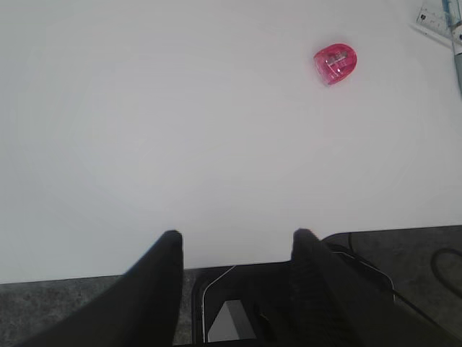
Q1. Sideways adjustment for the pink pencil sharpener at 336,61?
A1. For the fingers to line up with the pink pencil sharpener at 336,61, the hand should shift 10.4 centimetres to the right.

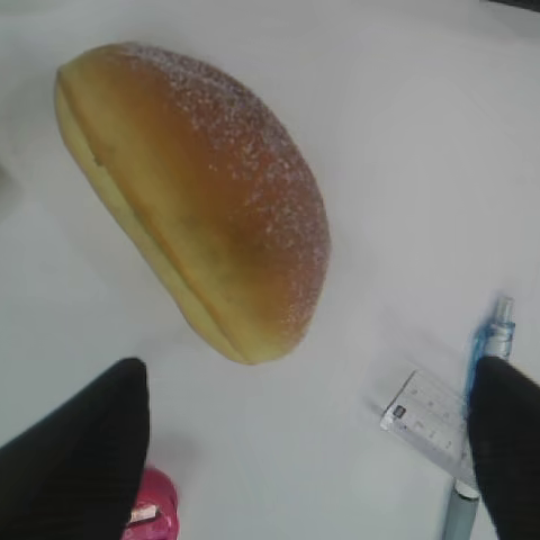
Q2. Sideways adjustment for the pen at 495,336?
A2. For the fingers to line up with the pen at 495,336, the hand should shift 8.5 centimetres to the right.

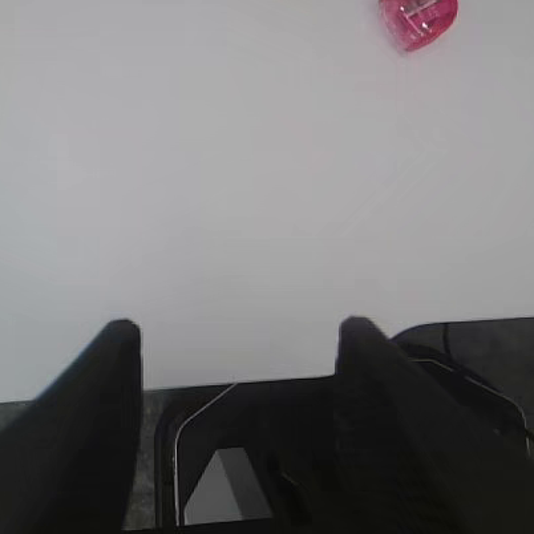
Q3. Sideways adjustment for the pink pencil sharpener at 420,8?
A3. For the fingers to line up with the pink pencil sharpener at 420,8, the hand should shift 10.4 centimetres to the right.

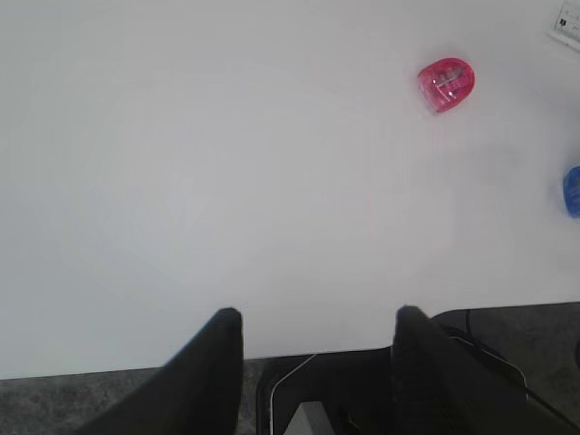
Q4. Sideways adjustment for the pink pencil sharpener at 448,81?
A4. For the fingers to line up with the pink pencil sharpener at 448,81, the hand should shift 10.3 centimetres to the right.

